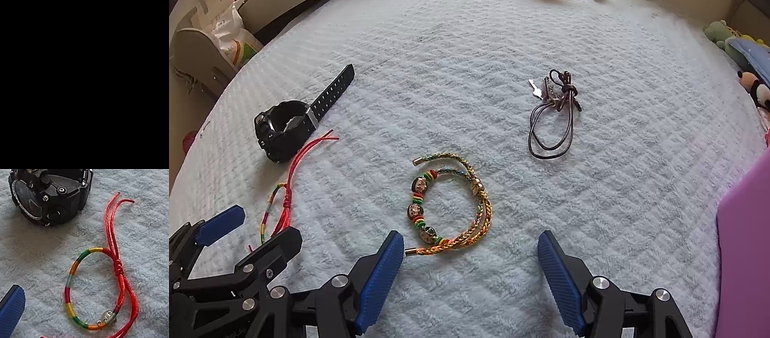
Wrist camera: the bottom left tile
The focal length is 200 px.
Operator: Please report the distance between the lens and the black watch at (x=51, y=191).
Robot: 13.2 centimeters
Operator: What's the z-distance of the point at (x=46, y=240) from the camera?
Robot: 15.2 centimeters
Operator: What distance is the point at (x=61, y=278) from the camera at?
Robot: 13.7 centimeters
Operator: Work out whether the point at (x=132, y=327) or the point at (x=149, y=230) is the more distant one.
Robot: the point at (x=149, y=230)
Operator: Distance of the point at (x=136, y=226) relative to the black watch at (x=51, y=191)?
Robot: 7.2 centimeters
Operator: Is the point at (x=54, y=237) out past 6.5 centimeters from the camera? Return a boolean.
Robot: true
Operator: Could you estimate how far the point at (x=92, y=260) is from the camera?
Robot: 14.2 centimeters
